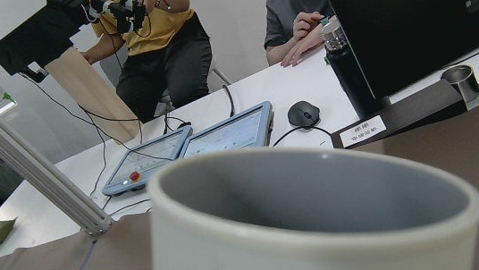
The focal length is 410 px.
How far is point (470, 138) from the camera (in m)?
0.55
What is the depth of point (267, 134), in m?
1.04
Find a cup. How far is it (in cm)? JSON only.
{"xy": [293, 253], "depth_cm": 7.6}
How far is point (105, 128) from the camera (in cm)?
160.9
